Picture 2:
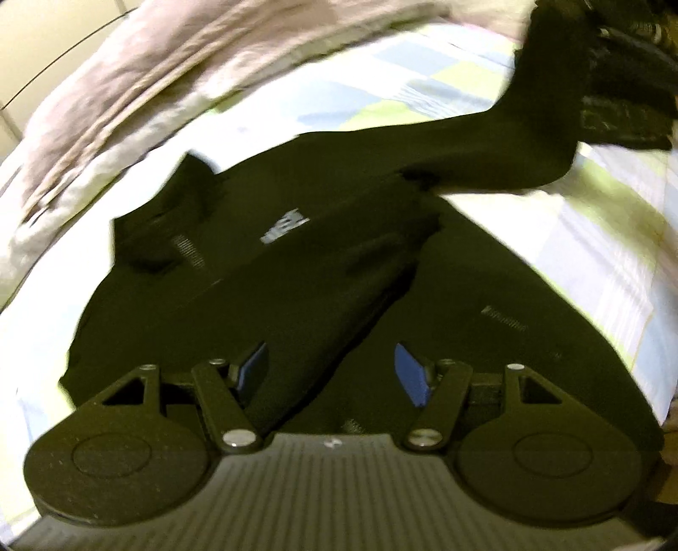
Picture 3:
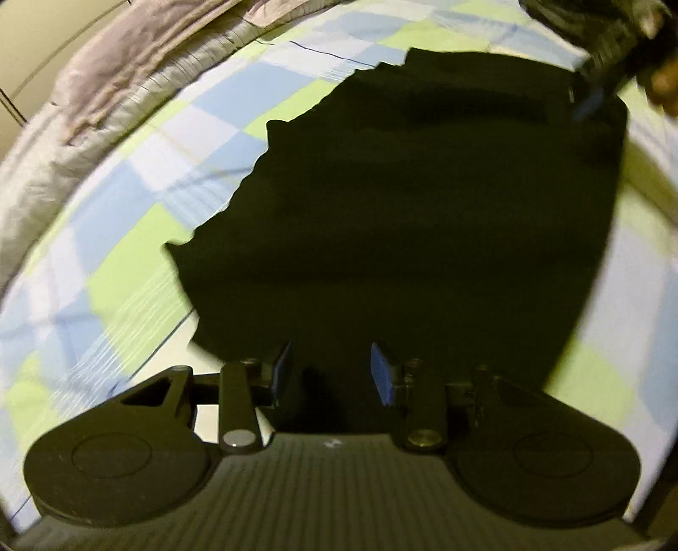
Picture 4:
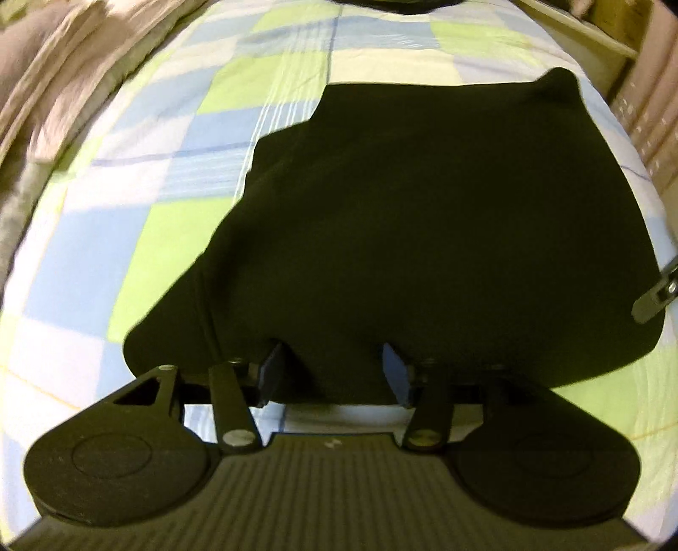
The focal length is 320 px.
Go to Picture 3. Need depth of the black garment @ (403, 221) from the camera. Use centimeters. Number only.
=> 24.3
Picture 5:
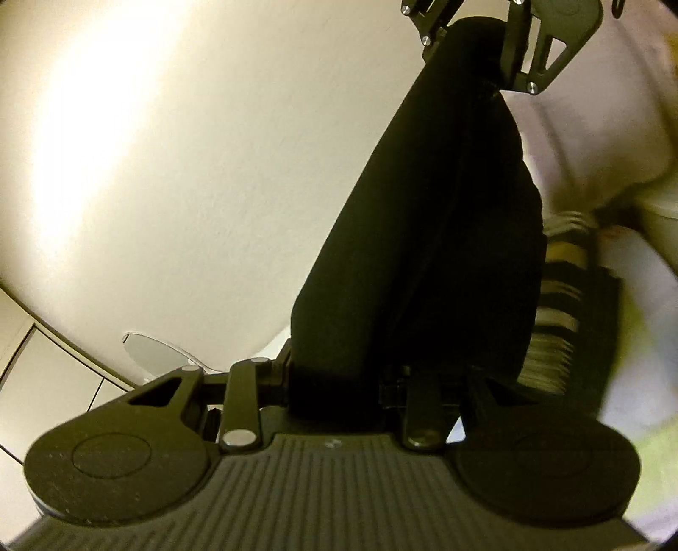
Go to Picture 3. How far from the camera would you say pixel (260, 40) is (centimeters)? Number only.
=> 50.3
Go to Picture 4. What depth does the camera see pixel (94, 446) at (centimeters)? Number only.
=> 4.7
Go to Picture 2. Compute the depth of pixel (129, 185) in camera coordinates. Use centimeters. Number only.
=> 45.7
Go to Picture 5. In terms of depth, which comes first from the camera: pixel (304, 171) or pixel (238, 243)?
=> pixel (304, 171)
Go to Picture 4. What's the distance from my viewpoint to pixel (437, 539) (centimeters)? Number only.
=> 3.6
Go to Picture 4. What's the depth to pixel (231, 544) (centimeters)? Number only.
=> 3.4
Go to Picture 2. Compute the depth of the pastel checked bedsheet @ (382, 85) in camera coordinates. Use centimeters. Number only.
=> 50.2
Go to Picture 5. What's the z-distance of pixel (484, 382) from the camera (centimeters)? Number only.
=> 8.3
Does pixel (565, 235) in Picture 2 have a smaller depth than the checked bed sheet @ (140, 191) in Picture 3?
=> Yes
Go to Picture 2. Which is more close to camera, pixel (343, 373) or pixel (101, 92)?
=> pixel (343, 373)
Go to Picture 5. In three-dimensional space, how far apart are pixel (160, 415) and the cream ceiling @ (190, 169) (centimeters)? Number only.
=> 78.8
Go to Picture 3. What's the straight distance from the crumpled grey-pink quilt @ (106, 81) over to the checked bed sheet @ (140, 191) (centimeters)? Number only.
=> 29.2
